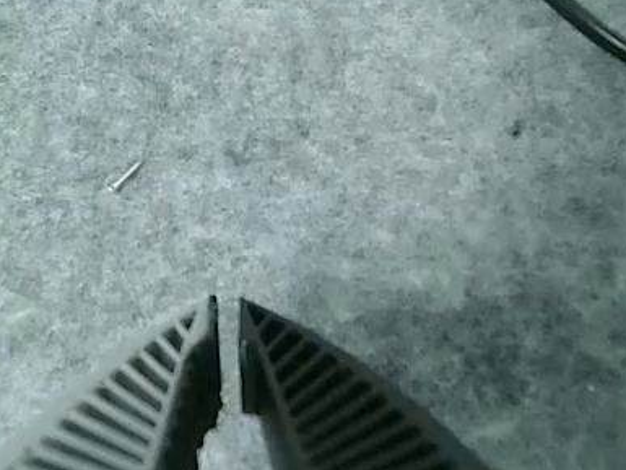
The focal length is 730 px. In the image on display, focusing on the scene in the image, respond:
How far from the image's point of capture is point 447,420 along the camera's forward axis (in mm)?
148

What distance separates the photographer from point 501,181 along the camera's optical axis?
0.511 ft

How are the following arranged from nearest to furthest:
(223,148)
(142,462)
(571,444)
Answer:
1. (142,462)
2. (571,444)
3. (223,148)

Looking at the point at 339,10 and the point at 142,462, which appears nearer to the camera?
the point at 142,462

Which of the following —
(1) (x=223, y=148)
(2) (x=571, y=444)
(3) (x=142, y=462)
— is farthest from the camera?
(1) (x=223, y=148)

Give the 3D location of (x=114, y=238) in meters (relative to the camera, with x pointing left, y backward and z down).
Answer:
(0.044, -0.164, 0.001)

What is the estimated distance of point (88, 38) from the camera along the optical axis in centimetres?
17.5

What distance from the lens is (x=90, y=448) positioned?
9.1 cm

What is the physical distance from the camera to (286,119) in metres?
0.16

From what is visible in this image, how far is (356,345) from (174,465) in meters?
0.06

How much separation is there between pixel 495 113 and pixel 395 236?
35 millimetres

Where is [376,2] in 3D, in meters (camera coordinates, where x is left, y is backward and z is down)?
(-0.015, -0.167, -0.054)

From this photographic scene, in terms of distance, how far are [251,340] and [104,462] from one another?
0.109 ft

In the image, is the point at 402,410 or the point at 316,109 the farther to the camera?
the point at 316,109

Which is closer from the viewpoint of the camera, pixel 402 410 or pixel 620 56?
pixel 402 410

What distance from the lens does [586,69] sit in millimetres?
158

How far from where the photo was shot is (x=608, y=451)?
14.3 centimetres

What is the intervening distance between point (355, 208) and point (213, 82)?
0.04 meters

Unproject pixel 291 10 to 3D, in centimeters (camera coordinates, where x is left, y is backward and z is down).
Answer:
(0.5, -17.0, -5.3)

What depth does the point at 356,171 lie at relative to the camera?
16.0 cm

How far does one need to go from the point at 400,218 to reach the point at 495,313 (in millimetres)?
27

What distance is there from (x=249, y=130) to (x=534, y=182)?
0.206 ft

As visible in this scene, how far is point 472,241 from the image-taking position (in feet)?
0.51
